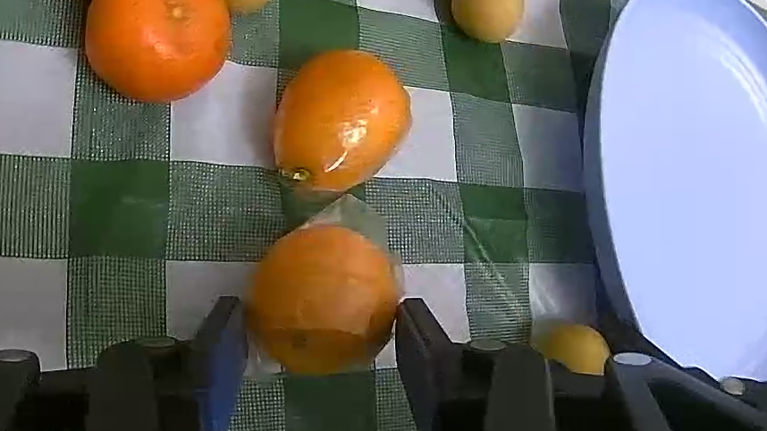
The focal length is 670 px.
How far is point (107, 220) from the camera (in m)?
0.169
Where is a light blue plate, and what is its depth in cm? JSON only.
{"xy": [712, 204], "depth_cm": 26.8}
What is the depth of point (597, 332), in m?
0.223
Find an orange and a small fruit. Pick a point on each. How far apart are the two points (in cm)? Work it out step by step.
Orange: pixel (156, 22), depth: about 16.0 cm
Small fruit: pixel (345, 111), depth: about 17.8 cm
Difference in the image plane: about 5.2 cm
Depth difference = 17.8 - 16.0 = 1.8 cm
Straight-line distance = sqrt(difference in the image plane^2 + depth difference^2) = sqrt(5.2^2 + 1.8^2) = 5.5 cm
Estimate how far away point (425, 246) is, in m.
0.206
